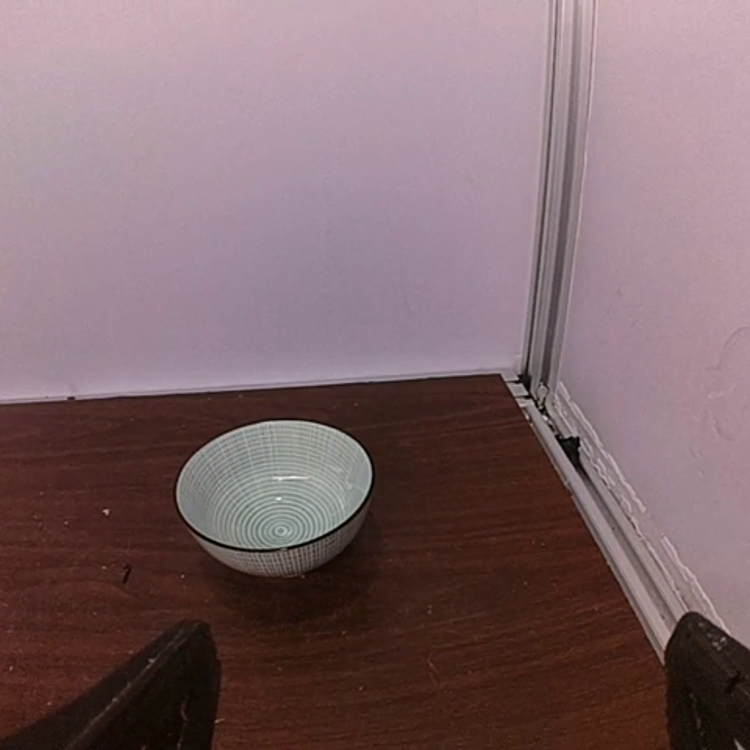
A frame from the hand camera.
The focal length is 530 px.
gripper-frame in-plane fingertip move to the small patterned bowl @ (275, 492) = left by 3.8 inches, then down by 4.1 inches
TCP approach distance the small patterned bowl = 7.5 inches
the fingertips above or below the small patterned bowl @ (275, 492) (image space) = below
